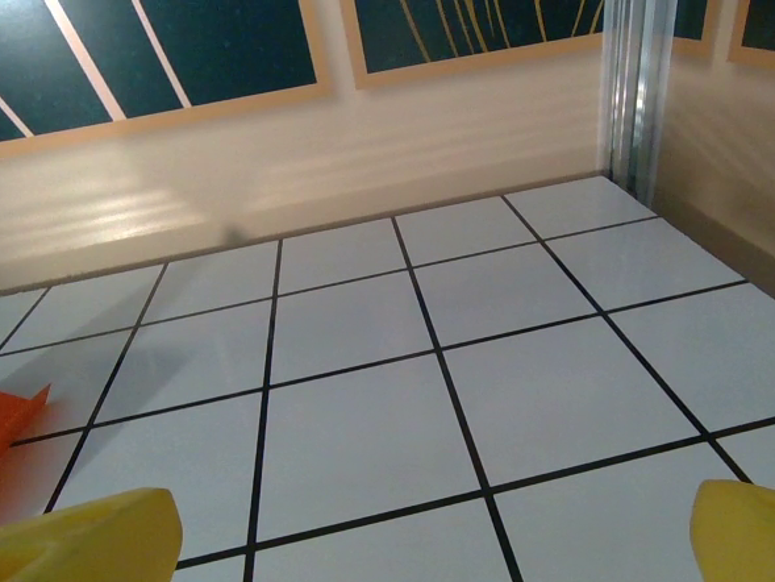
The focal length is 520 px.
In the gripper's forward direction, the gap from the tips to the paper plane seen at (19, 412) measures 16.7 cm.
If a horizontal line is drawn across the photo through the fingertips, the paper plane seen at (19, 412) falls above it.
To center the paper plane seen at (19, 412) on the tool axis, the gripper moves 22.8 cm left and 10.3 cm down.
